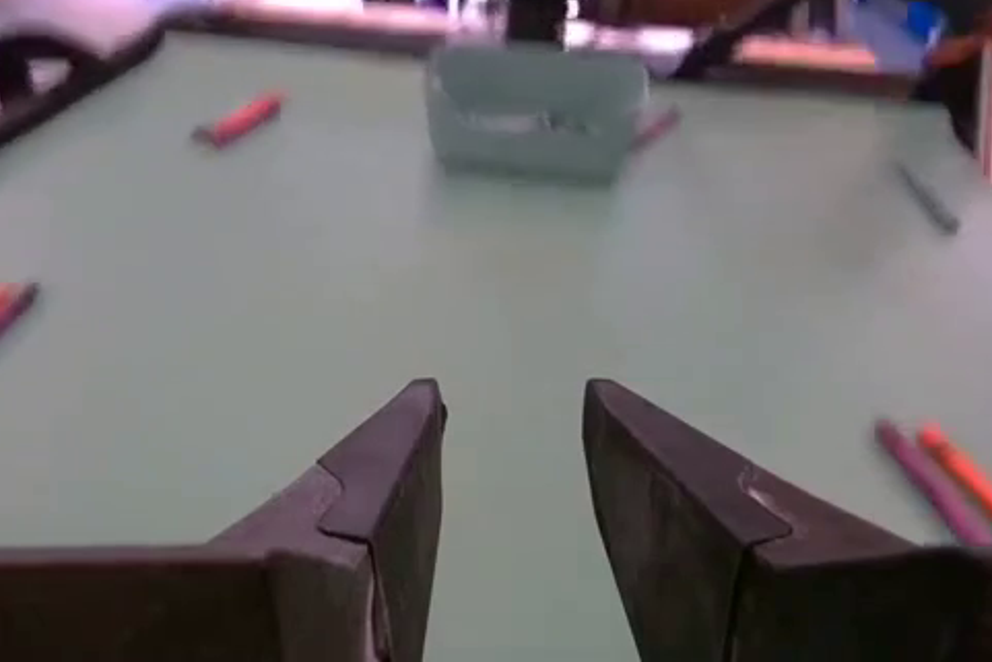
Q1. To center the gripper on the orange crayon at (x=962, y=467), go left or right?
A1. right

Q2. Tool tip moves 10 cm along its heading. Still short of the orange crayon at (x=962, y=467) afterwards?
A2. yes

